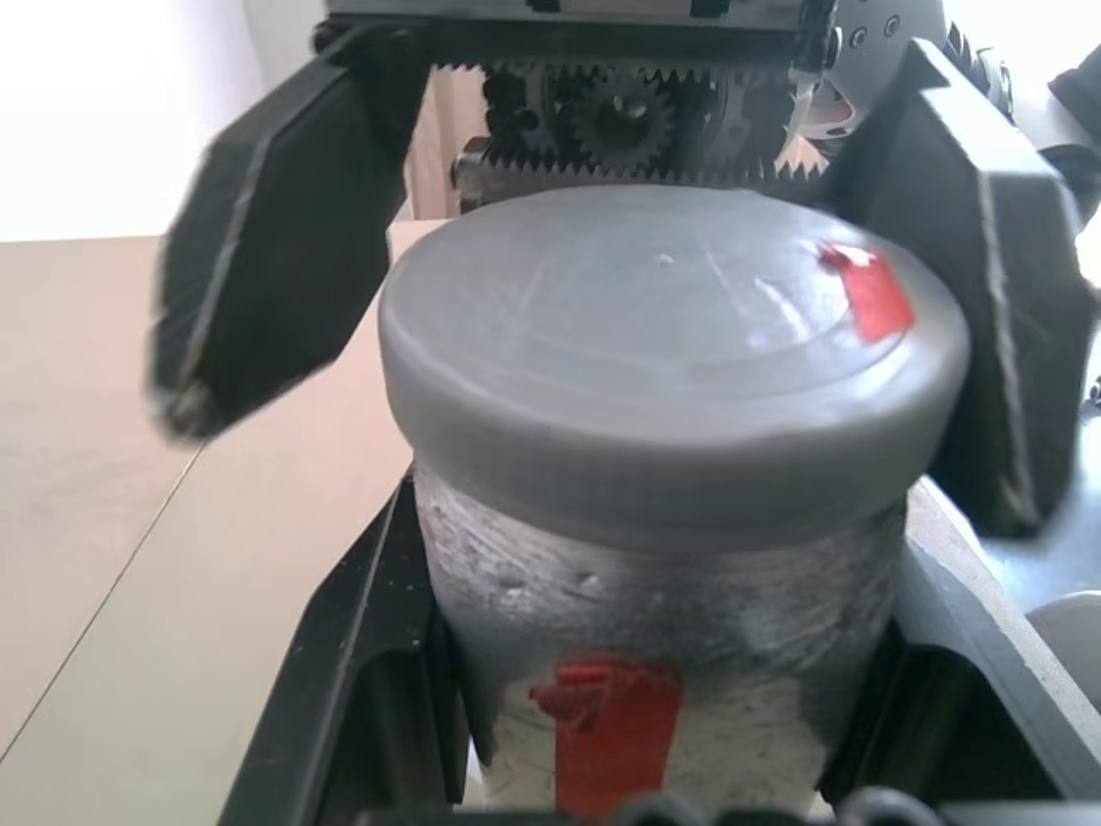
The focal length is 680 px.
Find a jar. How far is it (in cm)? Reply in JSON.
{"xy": [663, 690], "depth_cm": 5.7}
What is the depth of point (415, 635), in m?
0.059
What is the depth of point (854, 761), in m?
0.066
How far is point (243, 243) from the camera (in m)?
0.061
